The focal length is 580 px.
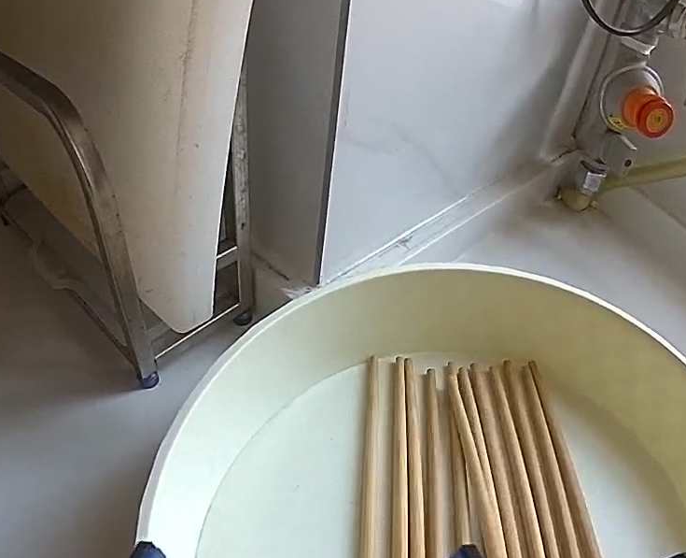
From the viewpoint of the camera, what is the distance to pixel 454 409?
28.4 centimetres

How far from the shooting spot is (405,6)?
0.230 meters

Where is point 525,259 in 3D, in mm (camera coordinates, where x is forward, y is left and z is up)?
(423, -138, 19)

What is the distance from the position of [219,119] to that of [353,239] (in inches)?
5.46

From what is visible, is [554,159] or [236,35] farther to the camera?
[554,159]

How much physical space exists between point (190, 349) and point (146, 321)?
5.7 centimetres

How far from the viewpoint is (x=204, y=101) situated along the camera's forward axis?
0.601 feet

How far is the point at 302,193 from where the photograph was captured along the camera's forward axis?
0.917 feet

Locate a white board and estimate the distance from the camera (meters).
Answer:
(145,63), 0.182 meters

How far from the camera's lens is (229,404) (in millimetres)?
233

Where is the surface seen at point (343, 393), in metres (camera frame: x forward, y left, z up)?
(0.286, -0.001, -0.058)

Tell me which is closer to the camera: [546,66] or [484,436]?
[484,436]

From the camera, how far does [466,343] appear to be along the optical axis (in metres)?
0.306

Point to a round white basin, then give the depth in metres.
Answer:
(663, 381), 0.270 metres

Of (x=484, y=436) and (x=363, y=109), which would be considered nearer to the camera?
(x=363, y=109)

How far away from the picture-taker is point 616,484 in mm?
266

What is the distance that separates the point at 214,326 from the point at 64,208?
0.361 ft

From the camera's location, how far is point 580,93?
0.444m

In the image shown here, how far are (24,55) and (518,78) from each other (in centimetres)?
28.6
